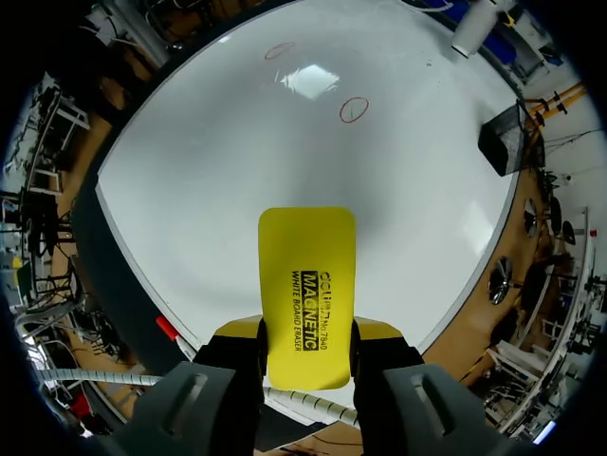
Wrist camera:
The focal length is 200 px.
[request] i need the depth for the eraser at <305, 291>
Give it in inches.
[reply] 3.5
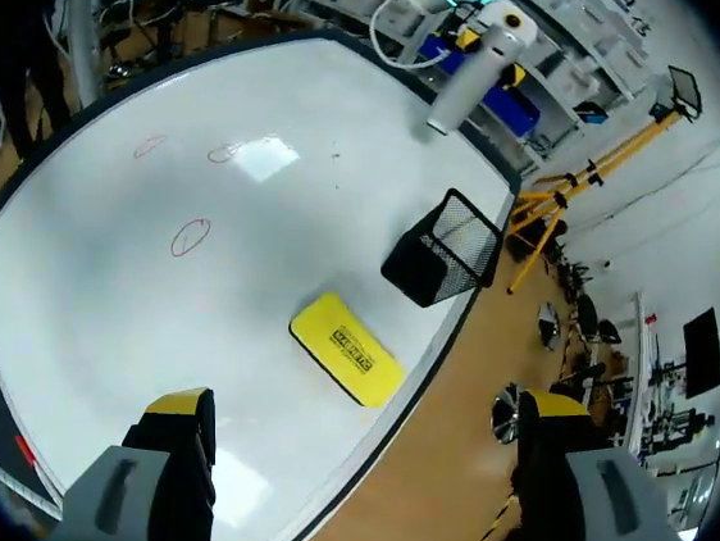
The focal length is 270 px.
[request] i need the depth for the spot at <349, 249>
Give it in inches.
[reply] 11.5
